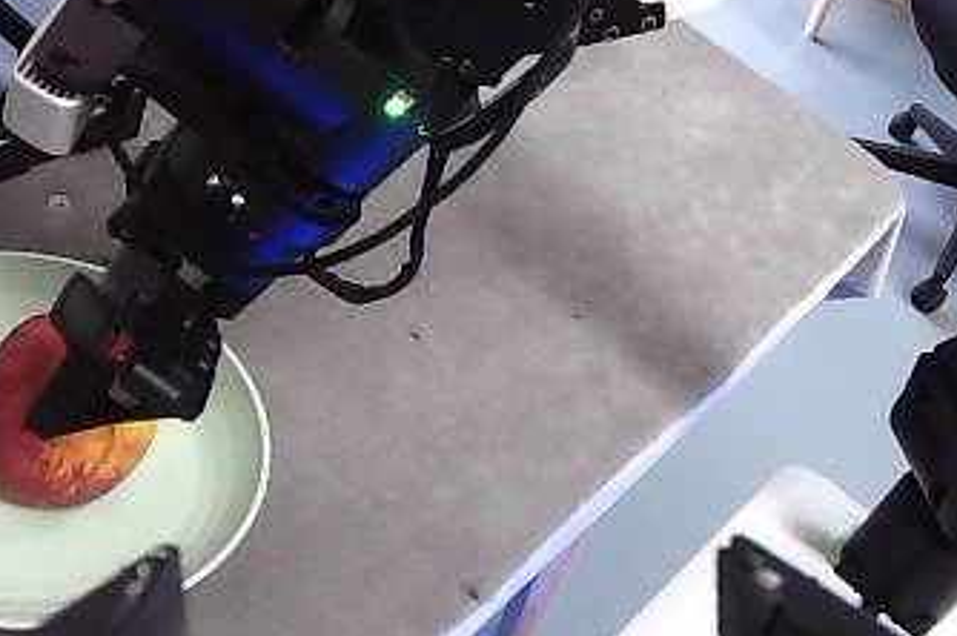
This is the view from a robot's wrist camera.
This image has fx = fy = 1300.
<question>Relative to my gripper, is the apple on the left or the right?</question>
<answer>Left</answer>
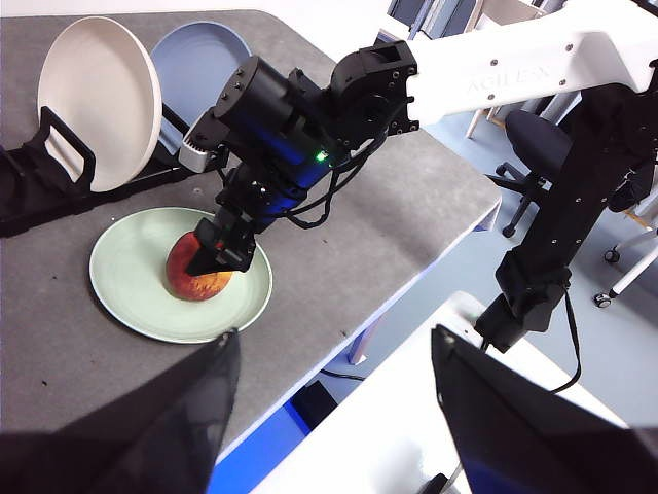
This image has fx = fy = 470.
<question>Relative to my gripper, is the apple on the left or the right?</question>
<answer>Left</answer>
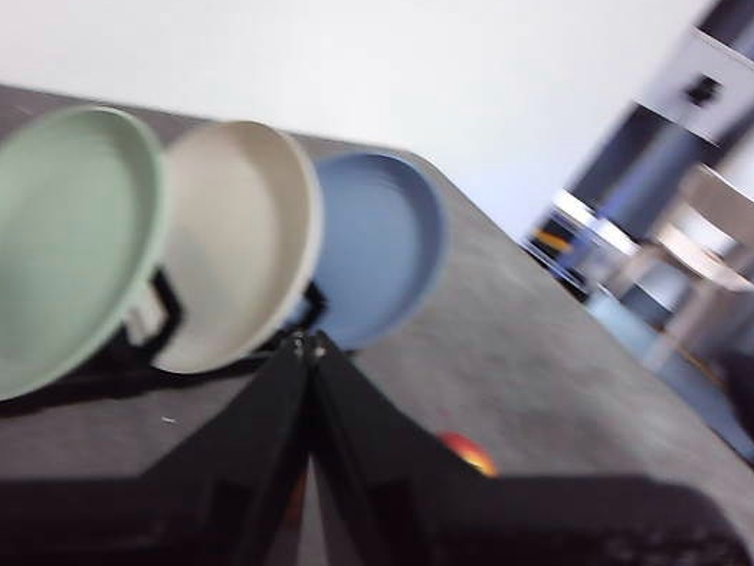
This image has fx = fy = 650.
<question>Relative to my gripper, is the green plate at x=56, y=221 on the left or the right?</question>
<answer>Left</answer>
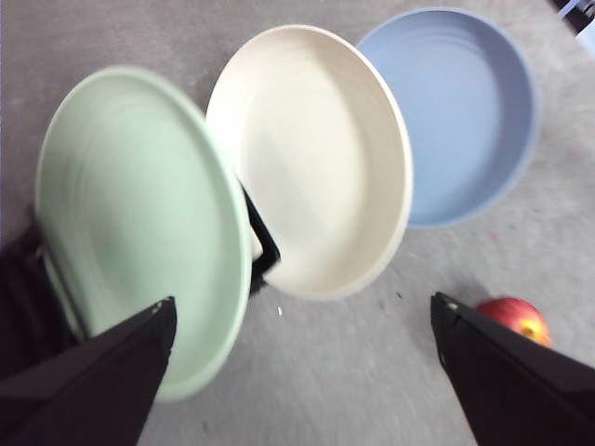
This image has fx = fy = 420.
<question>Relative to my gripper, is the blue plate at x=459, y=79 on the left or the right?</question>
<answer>Right</answer>
